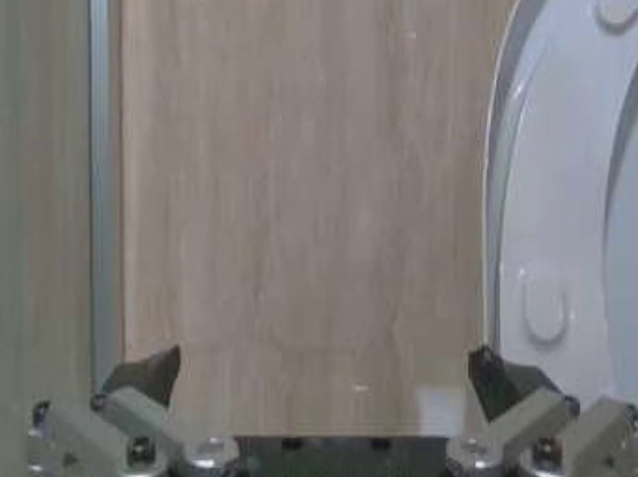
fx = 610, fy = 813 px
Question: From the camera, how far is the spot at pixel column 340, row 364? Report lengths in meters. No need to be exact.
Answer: 0.76 m

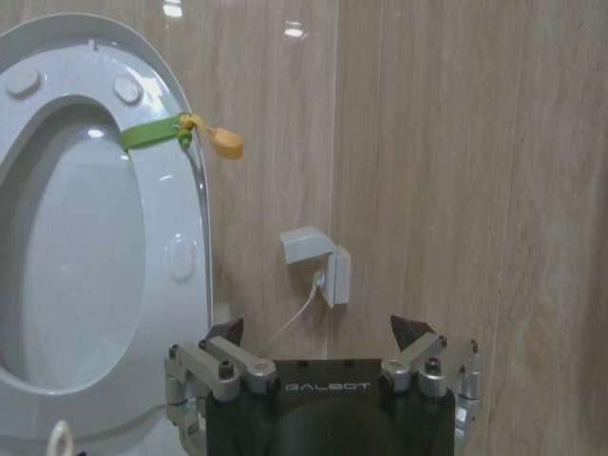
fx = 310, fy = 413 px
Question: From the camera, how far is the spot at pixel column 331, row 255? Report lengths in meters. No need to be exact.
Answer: 0.71 m

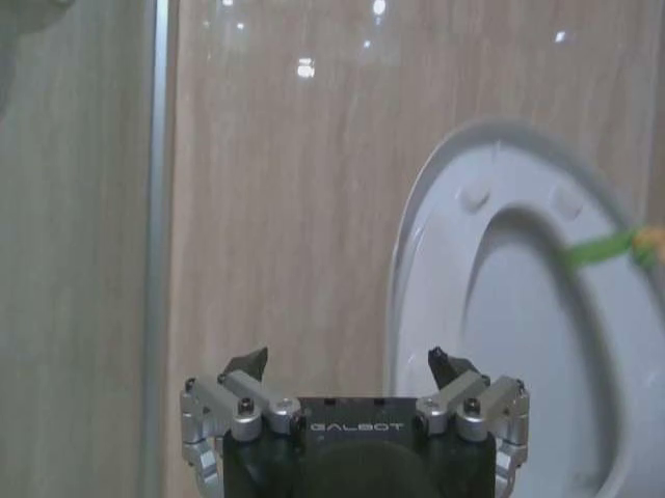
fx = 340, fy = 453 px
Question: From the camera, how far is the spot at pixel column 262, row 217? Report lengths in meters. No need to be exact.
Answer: 0.68 m

